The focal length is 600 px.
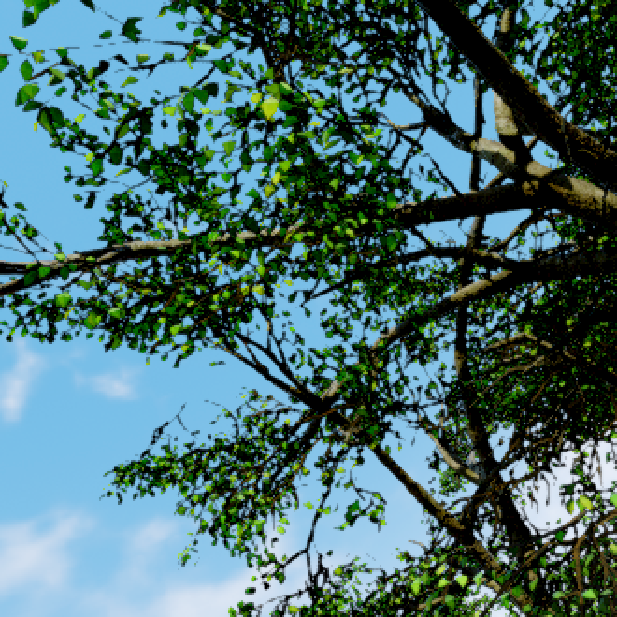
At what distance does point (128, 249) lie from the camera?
8.96m

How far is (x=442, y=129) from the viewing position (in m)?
9.75

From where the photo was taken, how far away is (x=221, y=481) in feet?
29.8

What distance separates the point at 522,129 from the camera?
8.54 m

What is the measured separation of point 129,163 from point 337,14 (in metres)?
4.04

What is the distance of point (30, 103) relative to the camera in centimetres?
481

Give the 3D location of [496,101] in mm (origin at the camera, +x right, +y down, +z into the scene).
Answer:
(2688, -2853, 8407)

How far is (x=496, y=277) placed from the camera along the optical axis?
8.46 m

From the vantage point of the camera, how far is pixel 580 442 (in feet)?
34.2

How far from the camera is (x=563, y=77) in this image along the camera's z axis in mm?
7543

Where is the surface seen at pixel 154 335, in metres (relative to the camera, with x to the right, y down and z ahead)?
(-2.48, 0.53, 10.50)

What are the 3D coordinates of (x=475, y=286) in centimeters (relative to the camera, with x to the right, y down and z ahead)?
(256, -29, 878)

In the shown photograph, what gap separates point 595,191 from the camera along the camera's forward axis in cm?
686
